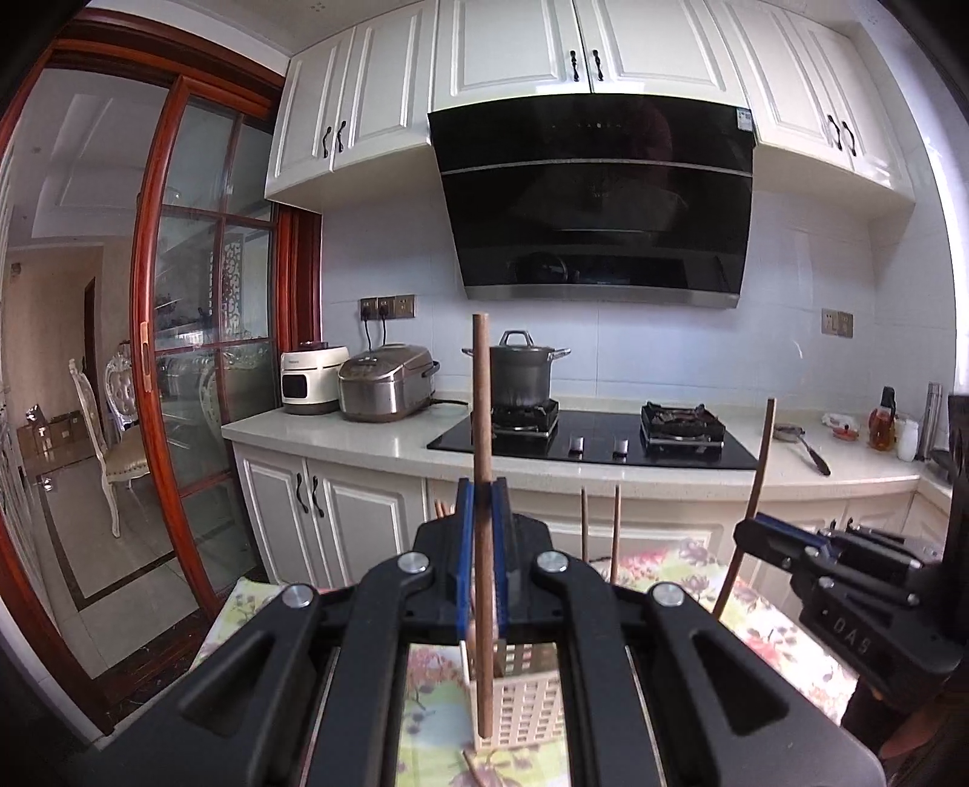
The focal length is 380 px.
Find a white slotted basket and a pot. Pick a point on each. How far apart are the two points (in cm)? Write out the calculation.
White slotted basket: pixel (526, 714), depth ~ 22.5 cm
Pot: pixel (519, 367), depth ~ 94.4 cm
Difference across the image ~ 34.4 cm
Depth difference = 94.4 - 22.5 = 71.9 cm
Distance = sqrt(difference across the image**2 + depth difference**2) = sqrt(34.4**2 + 71.9**2) = 79.7 cm
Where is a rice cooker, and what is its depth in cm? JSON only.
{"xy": [310, 384], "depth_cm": 116.3}
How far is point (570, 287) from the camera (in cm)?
110.4
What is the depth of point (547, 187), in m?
0.912
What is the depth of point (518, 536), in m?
0.093
